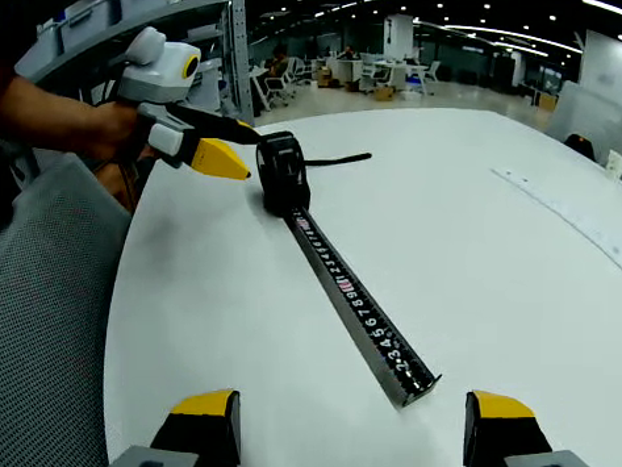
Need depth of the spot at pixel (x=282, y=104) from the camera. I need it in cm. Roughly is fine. 409 cm
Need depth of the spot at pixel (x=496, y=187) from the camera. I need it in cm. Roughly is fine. 35 cm
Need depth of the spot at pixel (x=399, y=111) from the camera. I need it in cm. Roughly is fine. 71 cm
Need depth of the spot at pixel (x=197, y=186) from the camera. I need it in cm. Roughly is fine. 42 cm
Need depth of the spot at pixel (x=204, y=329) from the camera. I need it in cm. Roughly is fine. 20 cm
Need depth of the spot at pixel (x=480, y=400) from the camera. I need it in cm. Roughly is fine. 7 cm
